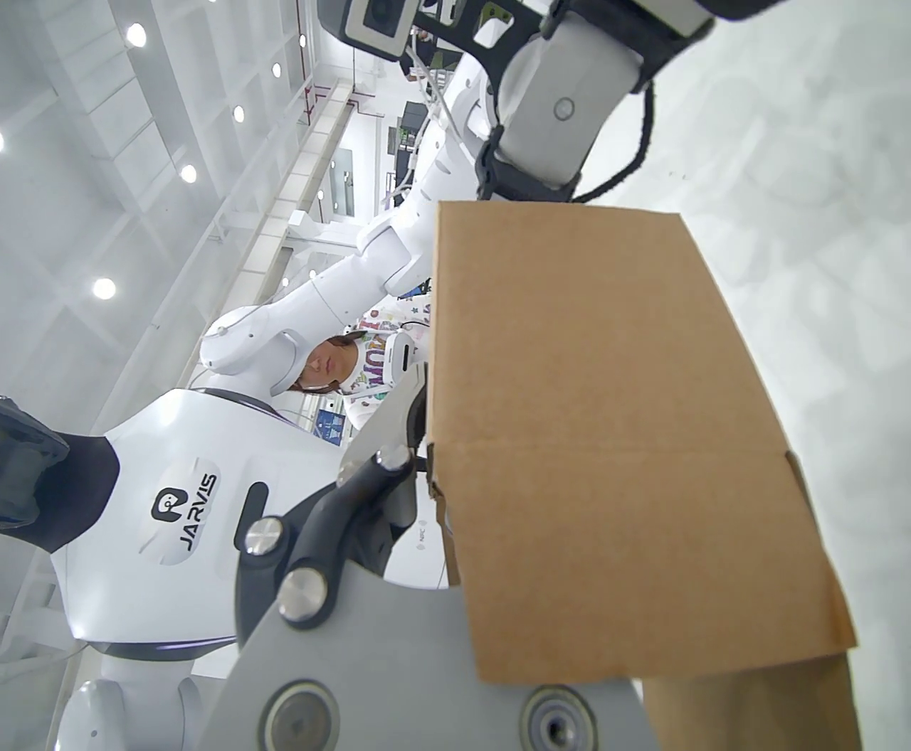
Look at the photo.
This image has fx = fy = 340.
[INFO] length (the carton at (598, 427)): 0.112 meters
